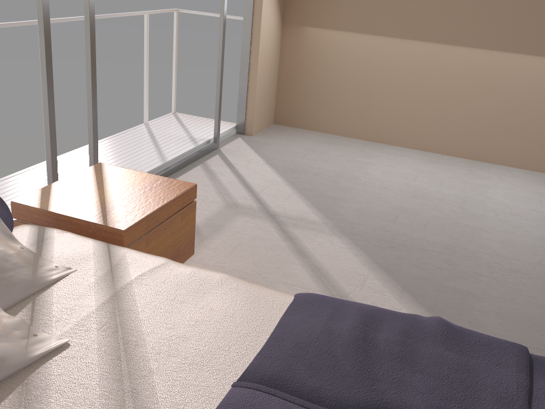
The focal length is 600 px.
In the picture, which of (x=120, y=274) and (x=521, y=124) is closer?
(x=120, y=274)

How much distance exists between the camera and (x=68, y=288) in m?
1.95

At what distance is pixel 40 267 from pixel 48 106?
1.43 metres

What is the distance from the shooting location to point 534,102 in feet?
17.6

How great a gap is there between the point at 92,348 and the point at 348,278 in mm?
1916

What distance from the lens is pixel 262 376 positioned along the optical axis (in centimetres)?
160

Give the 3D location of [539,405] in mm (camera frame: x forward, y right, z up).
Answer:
(1585, 708, -533)

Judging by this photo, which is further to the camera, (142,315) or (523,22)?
(523,22)

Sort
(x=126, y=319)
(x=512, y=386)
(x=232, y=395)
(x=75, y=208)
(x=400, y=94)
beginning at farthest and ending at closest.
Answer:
(x=400, y=94)
(x=75, y=208)
(x=126, y=319)
(x=512, y=386)
(x=232, y=395)

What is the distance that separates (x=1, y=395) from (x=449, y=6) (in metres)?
5.02

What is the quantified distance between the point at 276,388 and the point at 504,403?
59 cm

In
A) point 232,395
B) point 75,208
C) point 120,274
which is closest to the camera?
point 232,395

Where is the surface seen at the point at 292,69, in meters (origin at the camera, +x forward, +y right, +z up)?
(6.07, 0.21, 1.36)

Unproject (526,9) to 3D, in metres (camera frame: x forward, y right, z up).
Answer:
(5.15, 2.18, 1.68)

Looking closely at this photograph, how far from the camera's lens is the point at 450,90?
560 cm

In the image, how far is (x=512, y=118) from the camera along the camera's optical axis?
548cm

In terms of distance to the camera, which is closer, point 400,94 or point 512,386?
point 512,386

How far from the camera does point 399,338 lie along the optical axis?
5.81 feet

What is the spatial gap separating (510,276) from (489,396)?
2140 millimetres

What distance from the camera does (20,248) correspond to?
204cm

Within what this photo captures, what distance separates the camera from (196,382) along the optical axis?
1.57 m

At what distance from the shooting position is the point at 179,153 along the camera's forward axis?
4902 mm

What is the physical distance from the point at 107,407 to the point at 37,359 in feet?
0.91
